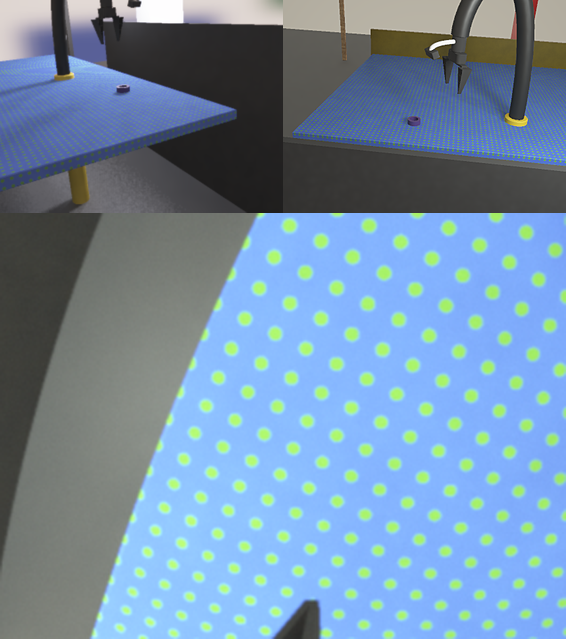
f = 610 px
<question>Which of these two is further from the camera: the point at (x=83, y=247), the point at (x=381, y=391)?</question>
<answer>point at (x=83, y=247)</answer>
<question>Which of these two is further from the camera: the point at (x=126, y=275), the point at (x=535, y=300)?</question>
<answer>point at (x=126, y=275)</answer>
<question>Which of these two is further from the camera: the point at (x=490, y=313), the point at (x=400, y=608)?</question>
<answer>point at (x=400, y=608)</answer>
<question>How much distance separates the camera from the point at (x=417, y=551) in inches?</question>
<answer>13.0</answer>
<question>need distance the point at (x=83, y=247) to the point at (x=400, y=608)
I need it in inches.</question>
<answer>32.2</answer>
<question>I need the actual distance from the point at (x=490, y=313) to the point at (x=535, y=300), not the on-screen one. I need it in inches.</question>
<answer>0.9</answer>
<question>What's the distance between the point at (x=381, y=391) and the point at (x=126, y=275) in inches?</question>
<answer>30.4</answer>
